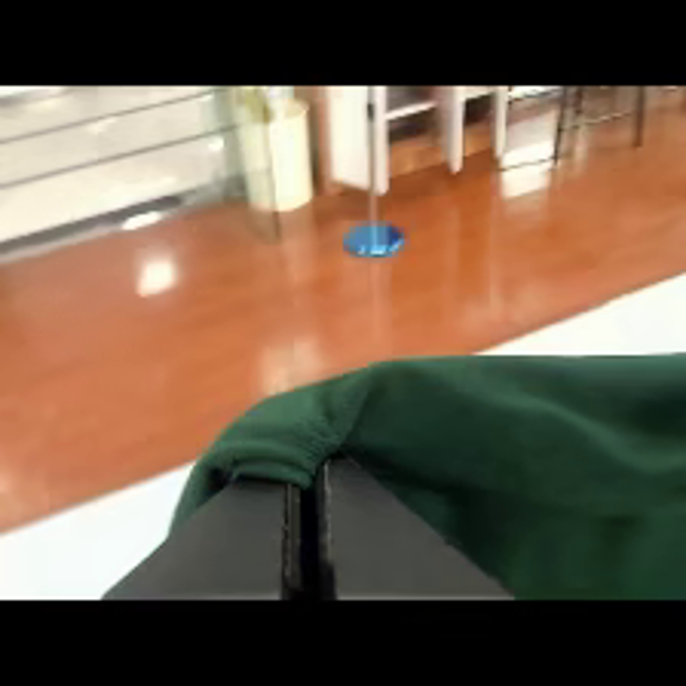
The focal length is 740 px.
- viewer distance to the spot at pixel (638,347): 108 centimetres
